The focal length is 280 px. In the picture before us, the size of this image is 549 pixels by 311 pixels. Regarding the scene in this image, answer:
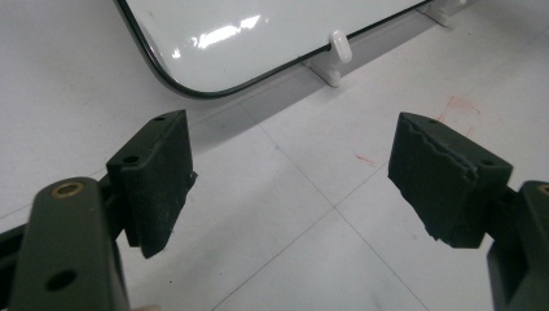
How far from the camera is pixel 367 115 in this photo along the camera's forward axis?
8.05 inches

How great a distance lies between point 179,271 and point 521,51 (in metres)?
0.376

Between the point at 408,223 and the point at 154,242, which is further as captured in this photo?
the point at 408,223

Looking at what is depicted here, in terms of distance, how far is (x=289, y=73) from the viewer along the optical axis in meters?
0.216

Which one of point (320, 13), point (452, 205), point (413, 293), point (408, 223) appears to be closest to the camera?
point (452, 205)

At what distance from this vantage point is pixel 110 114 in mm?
171

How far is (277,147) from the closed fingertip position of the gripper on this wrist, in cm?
6.9

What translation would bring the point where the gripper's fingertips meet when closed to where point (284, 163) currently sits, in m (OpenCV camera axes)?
(0.001, 0.010, 0.063)

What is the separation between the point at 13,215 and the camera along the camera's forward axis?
132 millimetres

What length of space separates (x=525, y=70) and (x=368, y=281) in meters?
0.278

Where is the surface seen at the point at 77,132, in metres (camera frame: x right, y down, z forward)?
(-0.114, -0.013, 0.161)

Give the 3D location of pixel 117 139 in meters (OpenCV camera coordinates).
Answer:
(-0.091, -0.010, 0.162)

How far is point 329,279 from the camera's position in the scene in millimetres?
139

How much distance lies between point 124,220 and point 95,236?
0.020 m

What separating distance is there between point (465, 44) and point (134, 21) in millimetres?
301

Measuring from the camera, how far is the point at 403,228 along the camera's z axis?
0.160 m

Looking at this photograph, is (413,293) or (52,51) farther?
(52,51)

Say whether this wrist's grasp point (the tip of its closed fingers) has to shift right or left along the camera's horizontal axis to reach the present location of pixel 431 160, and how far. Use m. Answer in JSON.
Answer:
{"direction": "right", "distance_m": 0.043}

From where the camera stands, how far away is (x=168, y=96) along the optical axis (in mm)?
186

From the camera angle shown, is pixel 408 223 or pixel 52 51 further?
pixel 52 51

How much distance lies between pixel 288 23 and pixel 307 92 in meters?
0.052

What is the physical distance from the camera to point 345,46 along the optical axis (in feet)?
0.624

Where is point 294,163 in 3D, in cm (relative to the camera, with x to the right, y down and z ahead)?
(1.2, 0.5, 17.2)

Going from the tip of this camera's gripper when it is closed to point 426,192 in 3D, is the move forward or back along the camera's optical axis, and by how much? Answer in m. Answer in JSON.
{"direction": "back", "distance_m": 0.020}

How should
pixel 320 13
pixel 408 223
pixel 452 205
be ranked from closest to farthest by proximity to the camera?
pixel 452 205, pixel 408 223, pixel 320 13

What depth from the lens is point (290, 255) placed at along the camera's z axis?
0.142m

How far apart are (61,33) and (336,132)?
0.687 feet
